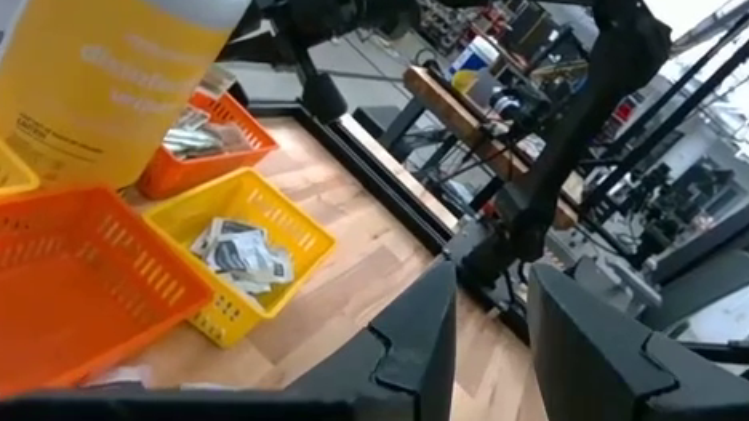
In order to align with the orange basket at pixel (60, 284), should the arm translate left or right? left
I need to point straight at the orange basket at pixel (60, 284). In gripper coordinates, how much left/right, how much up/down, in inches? 10.2 in left and 4.3 in down
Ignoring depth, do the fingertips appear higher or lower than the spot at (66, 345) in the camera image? higher
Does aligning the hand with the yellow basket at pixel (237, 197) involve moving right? nope
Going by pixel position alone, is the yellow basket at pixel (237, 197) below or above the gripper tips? above
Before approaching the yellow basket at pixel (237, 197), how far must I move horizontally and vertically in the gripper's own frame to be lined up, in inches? 8.1 in left and 4.4 in down
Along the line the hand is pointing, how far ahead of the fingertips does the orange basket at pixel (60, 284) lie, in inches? 7.7 in
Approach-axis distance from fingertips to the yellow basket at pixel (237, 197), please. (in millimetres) 369 mm
